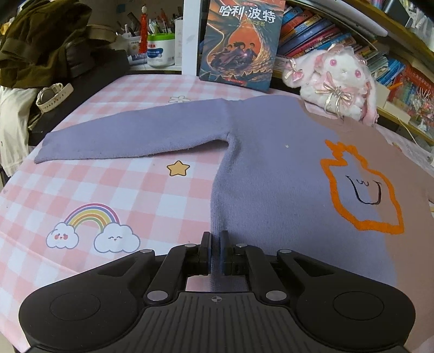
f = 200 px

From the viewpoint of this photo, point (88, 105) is 32.2 centimetres away.
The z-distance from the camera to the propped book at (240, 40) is 35.1 centimetres.
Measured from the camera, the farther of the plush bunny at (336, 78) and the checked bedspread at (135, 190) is the plush bunny.
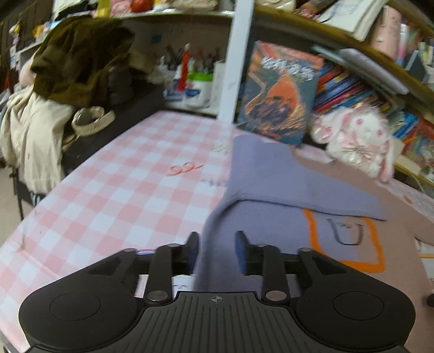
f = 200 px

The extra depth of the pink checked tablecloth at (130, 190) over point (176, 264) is 16.9 centimetres.
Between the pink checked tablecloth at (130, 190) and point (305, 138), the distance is 44.3 centimetres.
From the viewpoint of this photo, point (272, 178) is 30.0 centimetres away.
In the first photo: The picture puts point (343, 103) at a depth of 35.9 centimetres.
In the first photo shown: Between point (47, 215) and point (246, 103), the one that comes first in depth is point (47, 215).
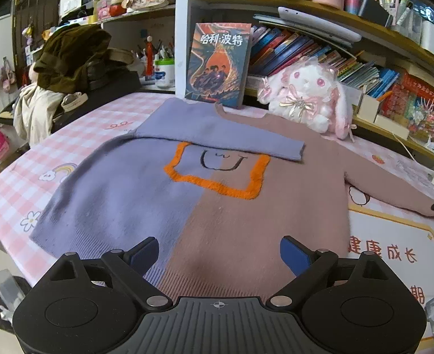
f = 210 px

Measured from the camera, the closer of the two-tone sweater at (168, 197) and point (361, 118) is the two-tone sweater at (168, 197).
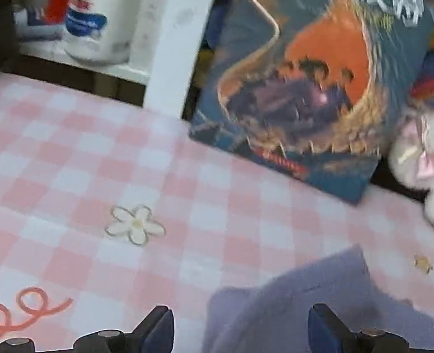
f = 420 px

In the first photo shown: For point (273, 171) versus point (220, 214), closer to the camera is point (220, 214).
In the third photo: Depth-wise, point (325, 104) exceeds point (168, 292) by 25.9 centimetres.
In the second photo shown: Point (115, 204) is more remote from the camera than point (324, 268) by 15.7 centimetres.
